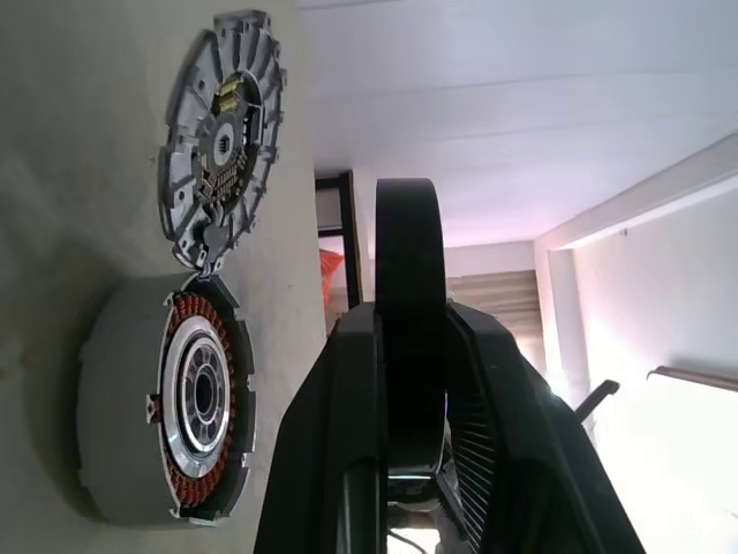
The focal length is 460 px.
Operator: Could you tell me how far apart point (181, 99) and point (88, 481) really are?
[a] 7 inches [b] 4 inches [c] 3 inches
Robot: [b] 4 inches
Operator: Point (225, 450) or point (97, 100), which one's closer?
[a] point (225, 450) [b] point (97, 100)
Robot: [b] point (97, 100)
Operator: What's the distance to point (88, 481) from the camera position?
[a] 8 inches [b] 5 inches
Robot: [b] 5 inches
Operator: Point (66, 199) — depth?
[a] 3 inches [b] 5 inches [c] 12 inches [d] 1 inch
Robot: [b] 5 inches
Operator: Tell me which of point (220, 224) and point (156, 352) is more distant from the lens.
[a] point (156, 352) [b] point (220, 224)
Robot: [b] point (220, 224)
